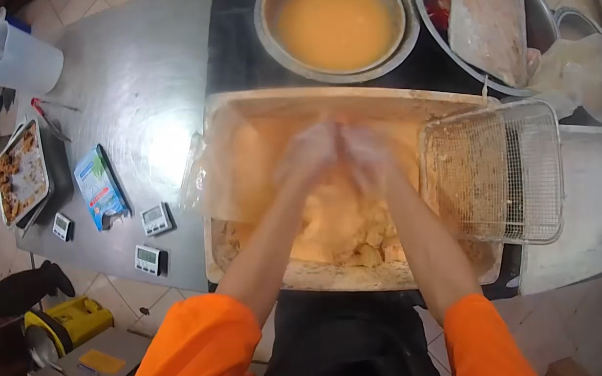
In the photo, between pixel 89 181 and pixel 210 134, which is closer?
pixel 210 134

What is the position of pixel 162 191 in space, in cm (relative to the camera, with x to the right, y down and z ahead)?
(-32.9, 0.7, 66.3)

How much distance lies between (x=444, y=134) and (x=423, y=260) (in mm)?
303

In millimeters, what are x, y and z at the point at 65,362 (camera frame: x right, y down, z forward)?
(-1063, 795, 871)

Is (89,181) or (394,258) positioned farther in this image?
(89,181)

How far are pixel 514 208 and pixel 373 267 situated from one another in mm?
284

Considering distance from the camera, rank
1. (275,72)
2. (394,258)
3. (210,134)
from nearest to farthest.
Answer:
(210,134), (394,258), (275,72)

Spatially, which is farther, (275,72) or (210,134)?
(275,72)

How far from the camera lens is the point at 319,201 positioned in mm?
551

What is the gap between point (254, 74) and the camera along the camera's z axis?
637 millimetres

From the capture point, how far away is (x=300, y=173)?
0.443 metres

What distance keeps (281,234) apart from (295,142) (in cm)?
15.5

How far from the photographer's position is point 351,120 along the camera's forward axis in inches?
21.52

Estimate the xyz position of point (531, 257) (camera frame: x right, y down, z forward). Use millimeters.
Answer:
(554, 162, 548)

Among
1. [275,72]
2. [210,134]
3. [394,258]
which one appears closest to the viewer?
[210,134]

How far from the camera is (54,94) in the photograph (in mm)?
678

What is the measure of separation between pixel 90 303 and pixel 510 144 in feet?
7.314

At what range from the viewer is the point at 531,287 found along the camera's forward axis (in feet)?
1.495

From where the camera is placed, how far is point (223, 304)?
332 millimetres

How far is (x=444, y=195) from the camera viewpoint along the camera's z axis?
22.39 inches

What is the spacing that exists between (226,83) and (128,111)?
0.904 ft

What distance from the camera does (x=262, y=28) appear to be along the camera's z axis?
505 mm

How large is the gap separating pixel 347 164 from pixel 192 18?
21.59 inches
